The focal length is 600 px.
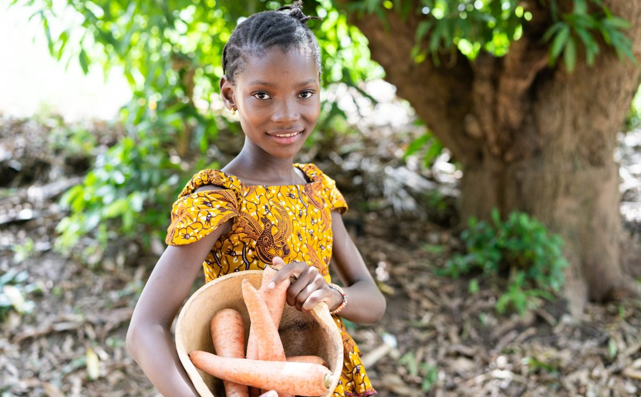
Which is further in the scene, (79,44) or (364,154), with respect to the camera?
(364,154)

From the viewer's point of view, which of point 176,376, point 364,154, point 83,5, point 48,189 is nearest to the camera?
point 176,376

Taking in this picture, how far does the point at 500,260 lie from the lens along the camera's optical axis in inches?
139

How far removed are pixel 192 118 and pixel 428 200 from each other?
1.78 m

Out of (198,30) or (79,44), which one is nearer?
(79,44)

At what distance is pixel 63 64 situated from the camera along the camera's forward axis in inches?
182

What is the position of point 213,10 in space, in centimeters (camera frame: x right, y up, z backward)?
(-53, 94, -300)

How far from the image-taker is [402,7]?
3.04 m

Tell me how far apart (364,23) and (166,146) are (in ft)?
5.15

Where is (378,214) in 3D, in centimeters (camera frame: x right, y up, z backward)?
(40, -11, -416)

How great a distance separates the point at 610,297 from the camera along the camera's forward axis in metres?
3.48

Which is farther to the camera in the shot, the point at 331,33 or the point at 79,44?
the point at 331,33

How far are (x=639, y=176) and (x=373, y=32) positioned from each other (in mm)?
2673

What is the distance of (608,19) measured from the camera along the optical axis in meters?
2.65

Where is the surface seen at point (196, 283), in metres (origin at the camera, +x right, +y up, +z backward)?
(-0.68, -0.46, -3.29)

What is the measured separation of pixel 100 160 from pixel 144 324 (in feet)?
8.18

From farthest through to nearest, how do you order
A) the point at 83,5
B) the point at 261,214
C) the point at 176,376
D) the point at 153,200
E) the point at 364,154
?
the point at 364,154, the point at 153,200, the point at 83,5, the point at 261,214, the point at 176,376

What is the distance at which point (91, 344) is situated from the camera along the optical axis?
2959mm

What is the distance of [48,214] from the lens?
150 inches

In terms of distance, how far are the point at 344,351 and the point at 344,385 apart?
77 millimetres

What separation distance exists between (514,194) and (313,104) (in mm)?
2566

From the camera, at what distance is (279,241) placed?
4.28 ft

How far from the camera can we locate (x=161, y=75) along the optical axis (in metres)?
2.89
